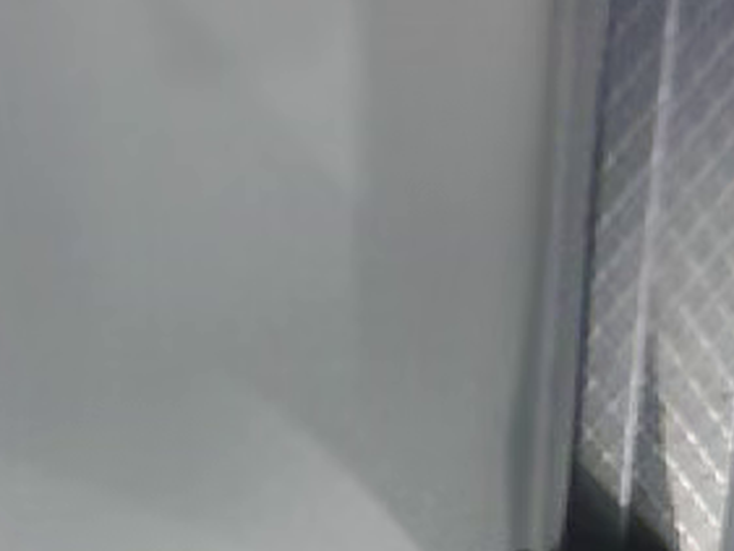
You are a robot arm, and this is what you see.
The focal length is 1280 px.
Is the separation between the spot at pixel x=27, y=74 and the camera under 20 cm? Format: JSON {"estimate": true}
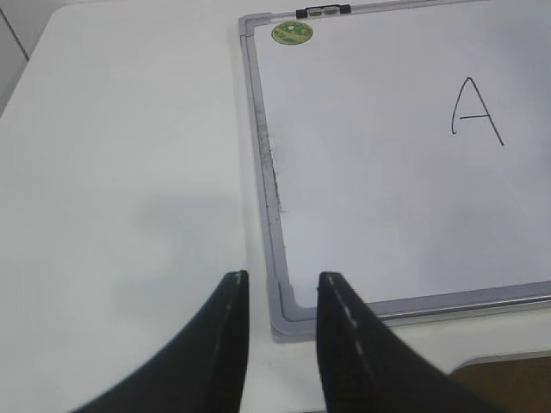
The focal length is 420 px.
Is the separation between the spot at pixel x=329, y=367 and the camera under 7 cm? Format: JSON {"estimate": false}
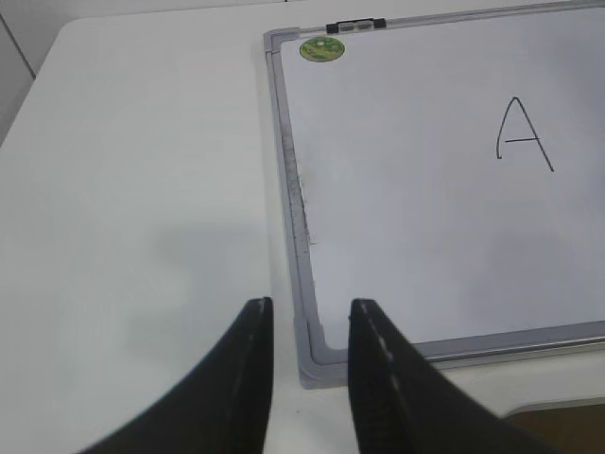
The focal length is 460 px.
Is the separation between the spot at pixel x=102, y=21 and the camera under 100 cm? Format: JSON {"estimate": true}
